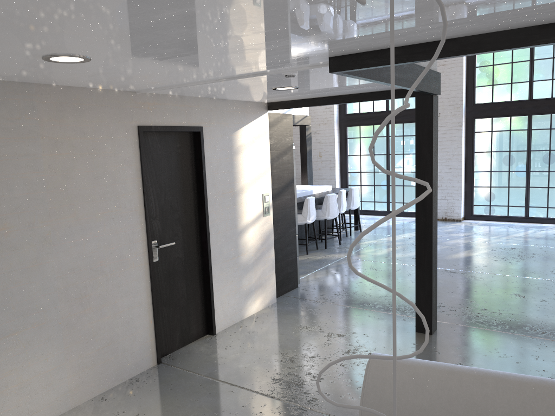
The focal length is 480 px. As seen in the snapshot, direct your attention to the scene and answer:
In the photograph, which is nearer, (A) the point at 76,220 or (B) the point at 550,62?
(A) the point at 76,220

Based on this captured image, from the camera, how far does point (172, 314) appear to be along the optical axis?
14.2 feet

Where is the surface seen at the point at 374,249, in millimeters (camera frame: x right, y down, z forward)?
(1648, 577, 8143)

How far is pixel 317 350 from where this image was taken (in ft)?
14.0

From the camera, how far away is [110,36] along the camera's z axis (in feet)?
6.39

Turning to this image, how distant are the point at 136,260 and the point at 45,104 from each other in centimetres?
137

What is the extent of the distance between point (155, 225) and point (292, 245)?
2286 mm

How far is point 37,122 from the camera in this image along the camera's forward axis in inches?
124

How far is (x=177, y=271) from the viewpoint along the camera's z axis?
4355 millimetres

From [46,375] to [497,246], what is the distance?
7025 mm

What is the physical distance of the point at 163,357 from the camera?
4251 mm

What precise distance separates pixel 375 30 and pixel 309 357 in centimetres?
290

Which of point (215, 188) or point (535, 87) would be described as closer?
point (215, 188)

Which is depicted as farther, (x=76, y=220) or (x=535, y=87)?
(x=535, y=87)

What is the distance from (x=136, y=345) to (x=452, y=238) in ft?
21.5

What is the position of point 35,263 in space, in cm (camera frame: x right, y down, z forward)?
(-161, 32, 319)

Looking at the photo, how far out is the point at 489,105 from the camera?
10075 millimetres

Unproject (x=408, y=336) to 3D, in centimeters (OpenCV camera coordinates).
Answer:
(122, 113, 448)

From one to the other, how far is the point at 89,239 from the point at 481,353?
3.30 m

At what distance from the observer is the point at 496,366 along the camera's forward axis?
382 centimetres

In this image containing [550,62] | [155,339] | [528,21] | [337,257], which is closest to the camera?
[528,21]

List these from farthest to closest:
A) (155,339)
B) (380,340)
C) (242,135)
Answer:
(242,135), (380,340), (155,339)

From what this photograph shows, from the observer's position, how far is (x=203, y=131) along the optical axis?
4.47 metres
